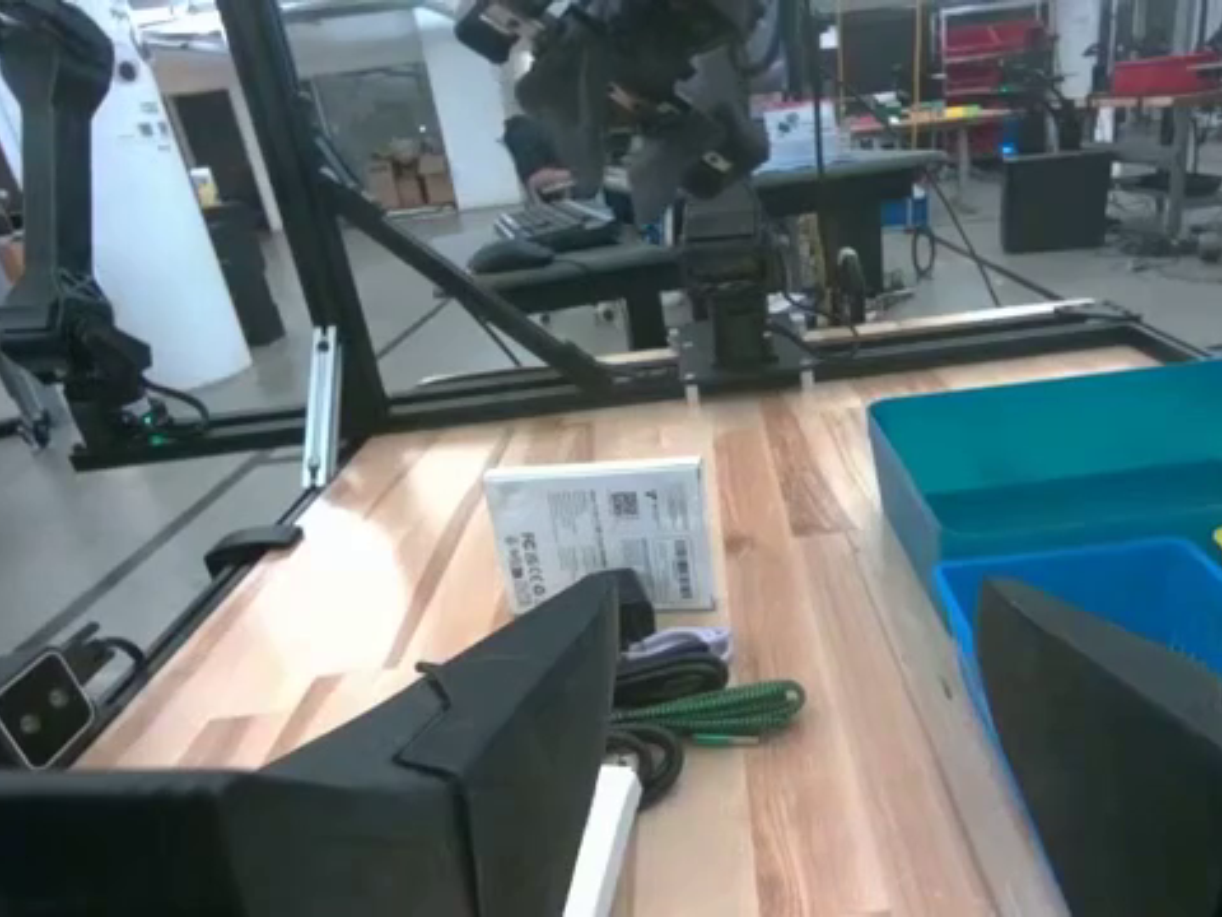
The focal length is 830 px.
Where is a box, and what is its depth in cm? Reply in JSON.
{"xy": [591, 518], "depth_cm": 44.2}
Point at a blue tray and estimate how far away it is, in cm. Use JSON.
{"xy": [1144, 584], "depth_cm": 36.1}
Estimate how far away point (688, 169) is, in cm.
46.5
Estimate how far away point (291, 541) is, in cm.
58.7
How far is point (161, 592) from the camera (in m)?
2.145
